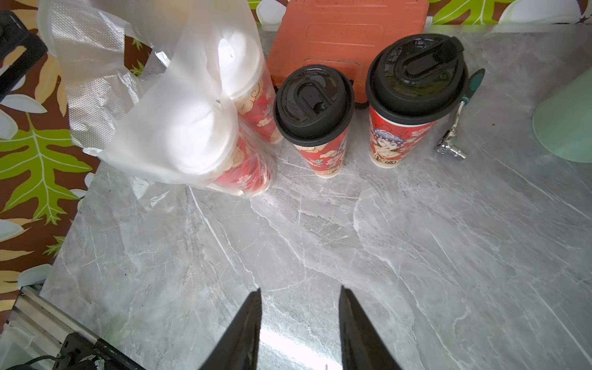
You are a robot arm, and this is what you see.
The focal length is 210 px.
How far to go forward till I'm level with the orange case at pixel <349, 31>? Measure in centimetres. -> 38.8cm more.
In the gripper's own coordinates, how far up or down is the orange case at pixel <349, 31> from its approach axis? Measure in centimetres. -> It's 15.1cm up in the gripper's frame.
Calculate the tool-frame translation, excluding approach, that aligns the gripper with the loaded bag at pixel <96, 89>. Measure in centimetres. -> Shift 18.8cm to the left and 7.5cm up.
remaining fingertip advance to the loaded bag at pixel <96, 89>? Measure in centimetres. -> 14.7cm in the pointing direction.
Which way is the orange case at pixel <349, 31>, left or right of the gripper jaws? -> Confirmed: right.
